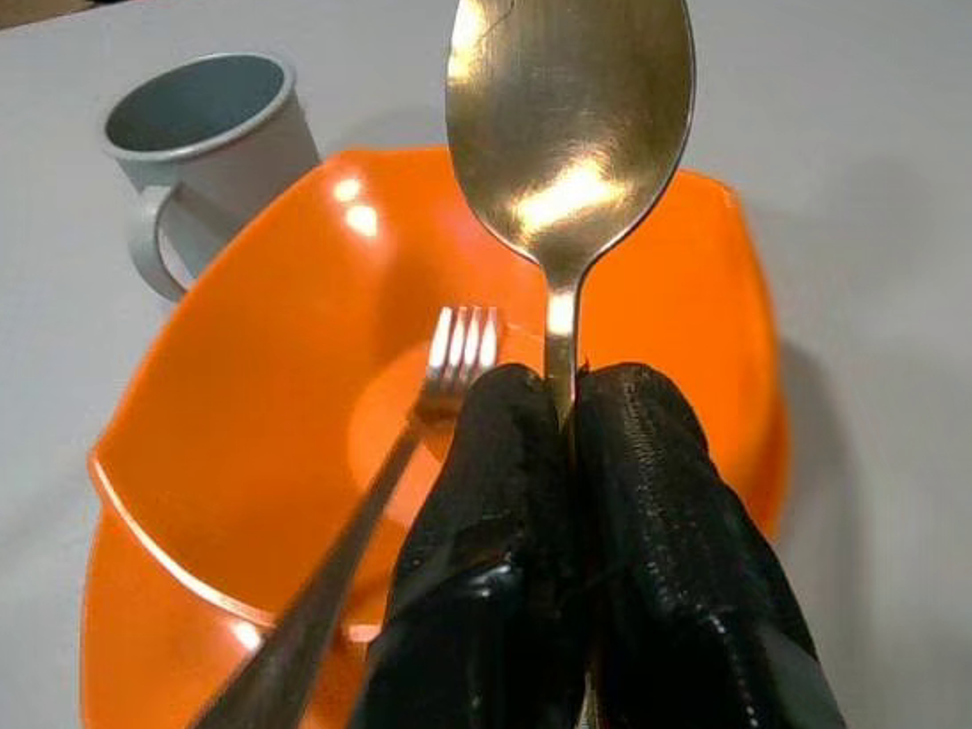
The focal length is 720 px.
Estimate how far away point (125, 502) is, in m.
0.192
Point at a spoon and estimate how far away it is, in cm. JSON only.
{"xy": [572, 66], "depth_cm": 11.6}
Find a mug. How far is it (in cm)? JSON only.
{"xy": [204, 171], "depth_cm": 27.0}
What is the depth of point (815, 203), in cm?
32.4
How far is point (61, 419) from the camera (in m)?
0.303
